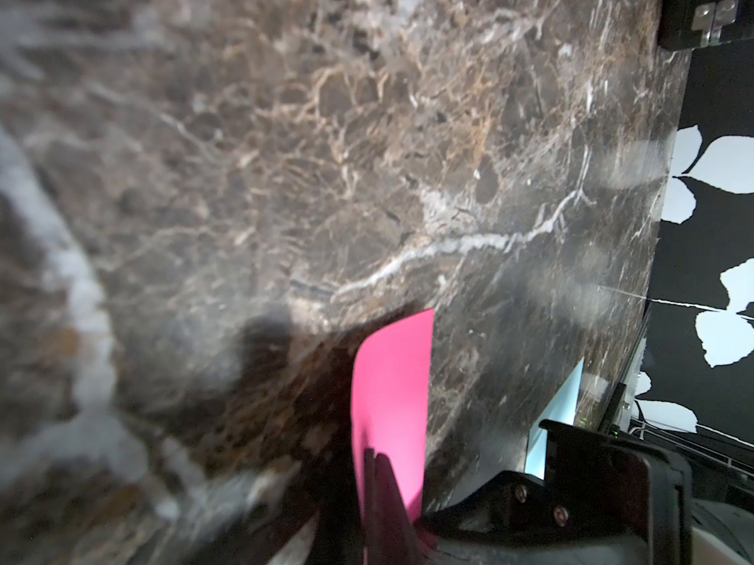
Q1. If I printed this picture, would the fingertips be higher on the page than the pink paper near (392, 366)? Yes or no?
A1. No.

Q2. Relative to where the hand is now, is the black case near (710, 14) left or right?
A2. Going by the photo, right.

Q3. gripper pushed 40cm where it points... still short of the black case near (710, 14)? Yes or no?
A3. no

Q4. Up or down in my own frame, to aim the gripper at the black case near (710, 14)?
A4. It's up in the gripper's frame.

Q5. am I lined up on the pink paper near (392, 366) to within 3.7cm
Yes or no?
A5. yes

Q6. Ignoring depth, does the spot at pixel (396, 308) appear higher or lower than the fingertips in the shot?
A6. The spot at pixel (396, 308) is higher in the shot.

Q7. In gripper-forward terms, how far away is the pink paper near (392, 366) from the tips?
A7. Around 0.5in forward.

